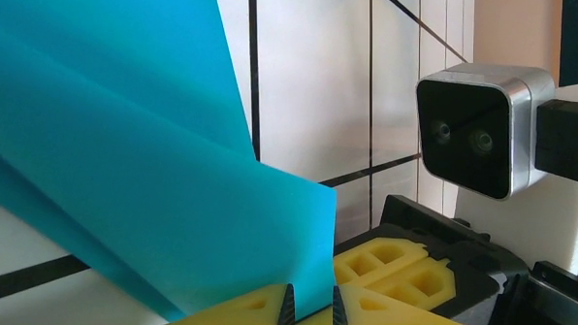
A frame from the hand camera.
- the thin teal-blue paper sheet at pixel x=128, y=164 horizontal offset from tool tip: Left by 4 cm
- gripper-frame vertical shift to the thin teal-blue paper sheet: Up by 4 cm
- the thin teal-blue paper sheet camera distance: 8 cm
